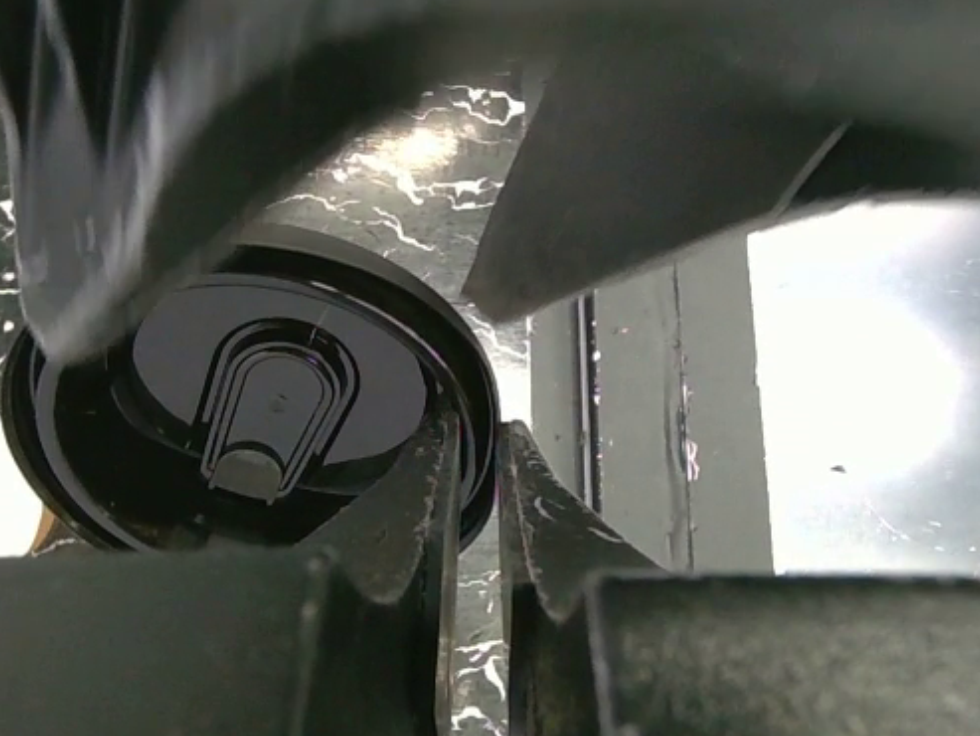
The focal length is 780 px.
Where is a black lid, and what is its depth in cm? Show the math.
Position in the image: (267, 390)
Opposite edges: (2, 390), (493, 383)
Apparent size = √((493 − 2)² + (390 − 383)²) = 491 px
Physical size ≈ 8.5 cm
Distance = focal length × physical size / apparent size = 780 × 8.5 / 491 = 13.5 cm
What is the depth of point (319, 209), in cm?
46.4
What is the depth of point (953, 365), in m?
0.572
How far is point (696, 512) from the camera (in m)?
0.491
